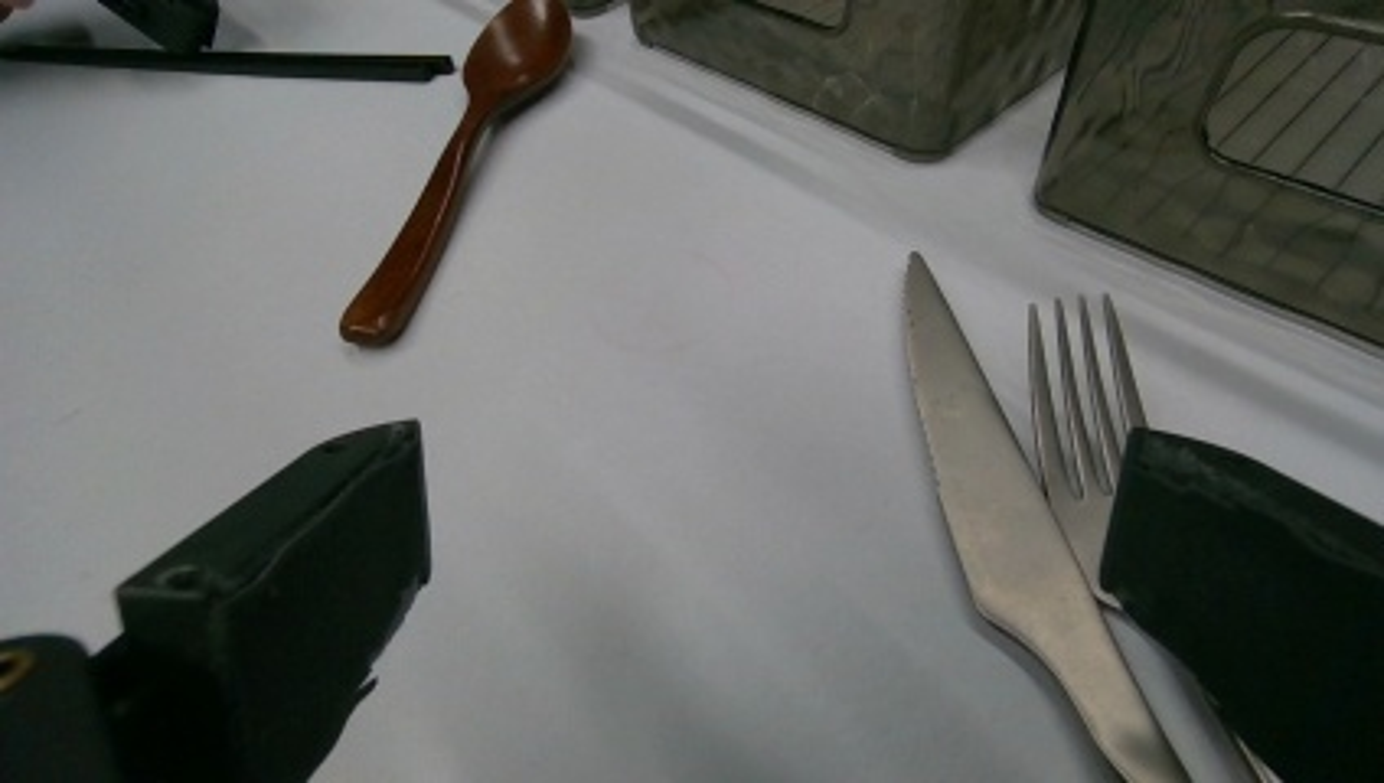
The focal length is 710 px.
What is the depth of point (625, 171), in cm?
23.2
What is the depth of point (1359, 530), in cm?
6.4
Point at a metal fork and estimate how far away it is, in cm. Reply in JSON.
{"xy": [1078, 458], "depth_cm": 14.7}
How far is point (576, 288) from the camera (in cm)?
20.0
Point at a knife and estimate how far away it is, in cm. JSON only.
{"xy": [1029, 595], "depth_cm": 12.9}
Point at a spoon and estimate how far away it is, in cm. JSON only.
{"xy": [517, 60], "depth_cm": 26.1}
